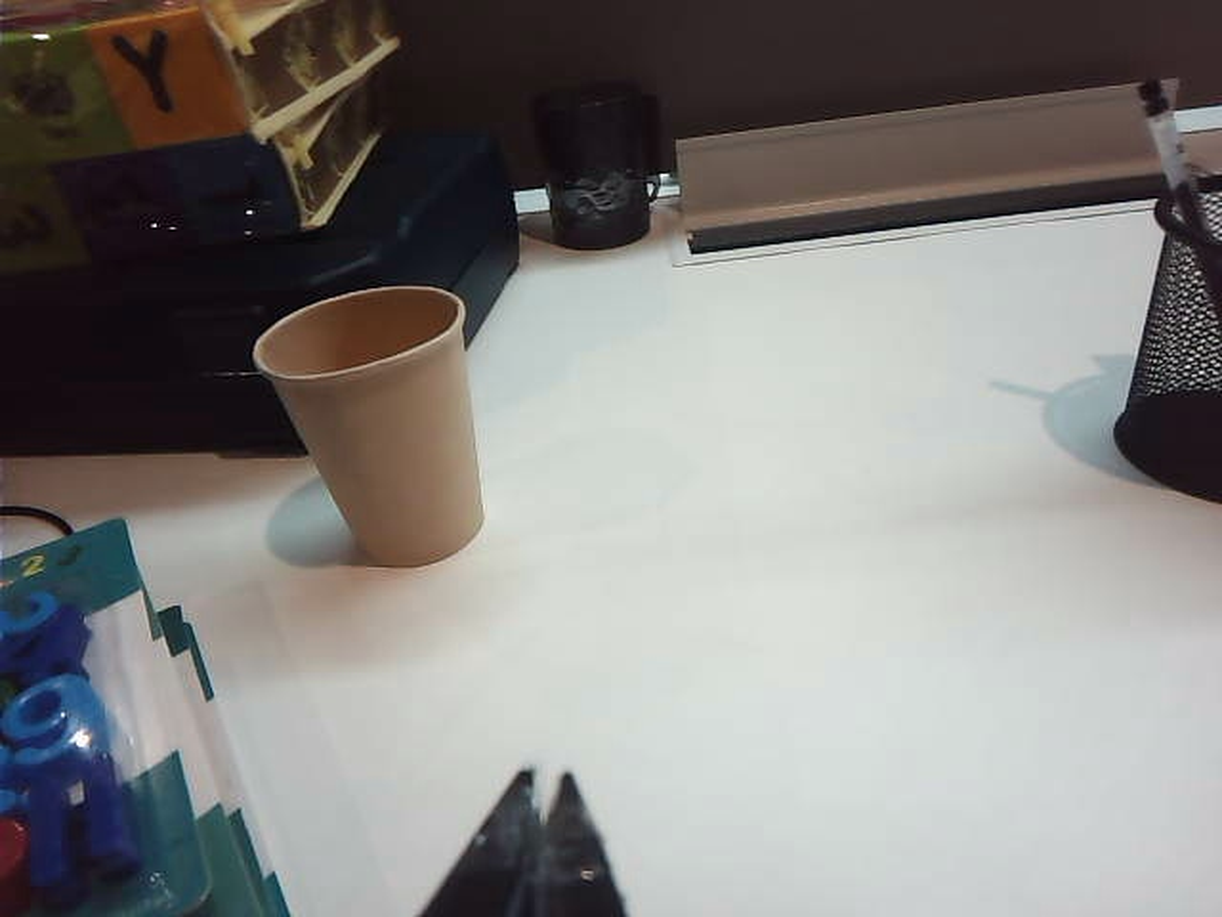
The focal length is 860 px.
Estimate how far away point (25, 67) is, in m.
0.364
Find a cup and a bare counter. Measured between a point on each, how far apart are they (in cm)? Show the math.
Cup: pixel (377, 421), depth ≈ 30.4 cm
Bare counter: pixel (764, 575), depth ≈ 32.0 cm
Offset across the image ≈ 15.0 cm
Depth offset = 32.0 - 30.4 = 1.6 cm
Total distance = √(offset across the image² + depth offset²) = √(15.0² + 1.6²) = 15.1 cm
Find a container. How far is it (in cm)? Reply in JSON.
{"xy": [1179, 344], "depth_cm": 32.0}
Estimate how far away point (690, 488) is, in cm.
37.1
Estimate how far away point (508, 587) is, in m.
0.331
